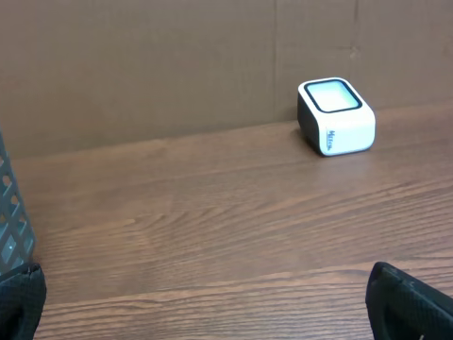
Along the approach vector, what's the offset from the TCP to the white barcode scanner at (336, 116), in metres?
About 0.385m.
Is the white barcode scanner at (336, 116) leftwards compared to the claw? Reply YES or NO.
NO.
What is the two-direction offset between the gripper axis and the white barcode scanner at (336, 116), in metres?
Right: 0.206m, down: 0.058m.
